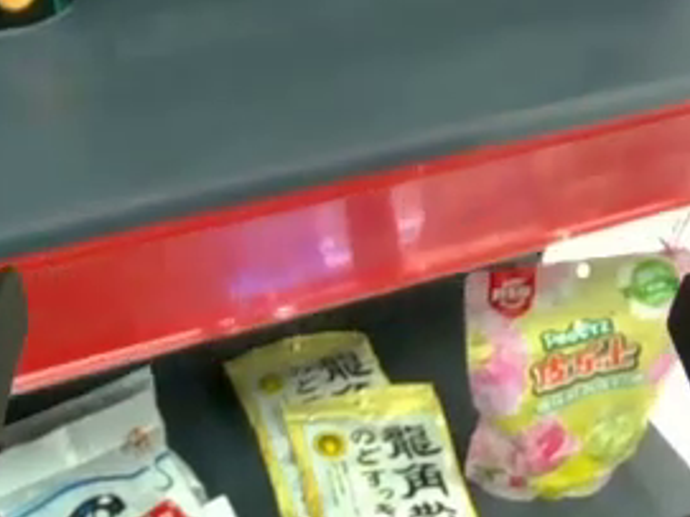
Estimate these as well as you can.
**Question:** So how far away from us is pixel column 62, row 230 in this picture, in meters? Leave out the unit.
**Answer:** 0.249

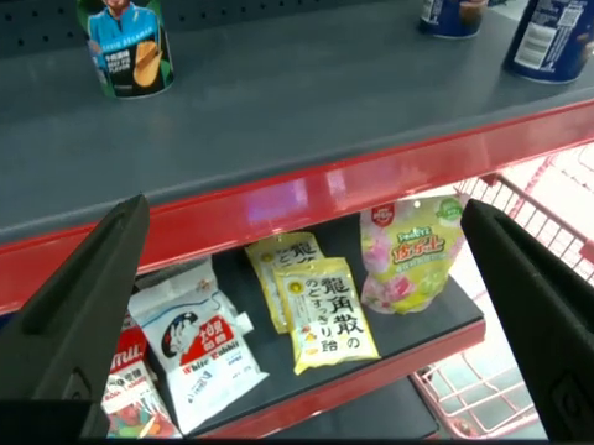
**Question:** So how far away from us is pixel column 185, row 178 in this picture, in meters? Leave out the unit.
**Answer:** 0.266

